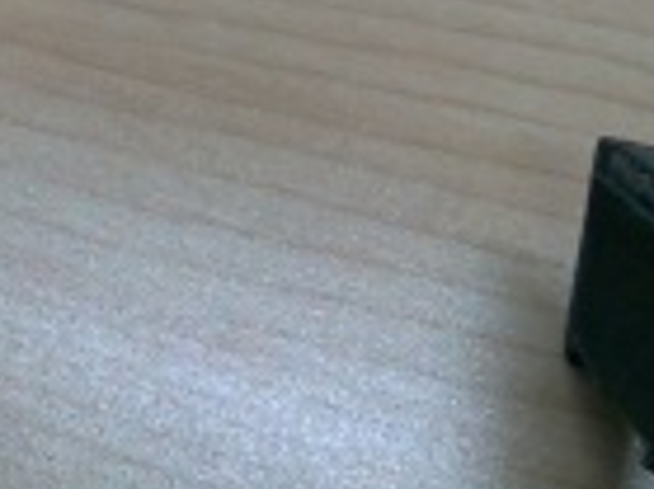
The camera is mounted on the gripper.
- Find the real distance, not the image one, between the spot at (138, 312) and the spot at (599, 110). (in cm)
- I'd say 6.0cm.
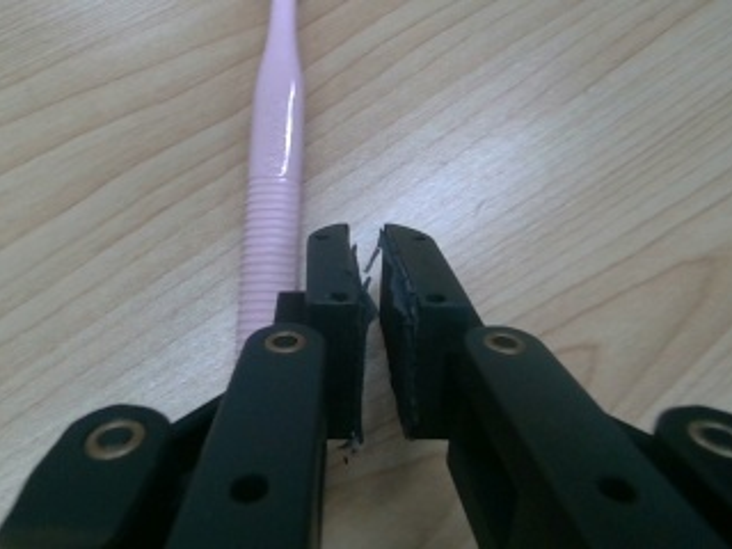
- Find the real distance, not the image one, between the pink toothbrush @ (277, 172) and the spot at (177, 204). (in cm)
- I'd say 2.7cm.
